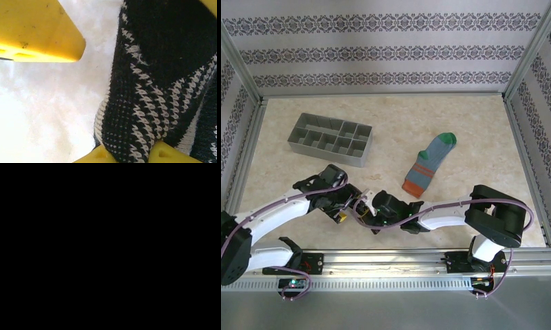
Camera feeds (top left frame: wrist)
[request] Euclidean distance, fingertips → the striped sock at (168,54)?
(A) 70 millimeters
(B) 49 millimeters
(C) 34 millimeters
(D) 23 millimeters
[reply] B
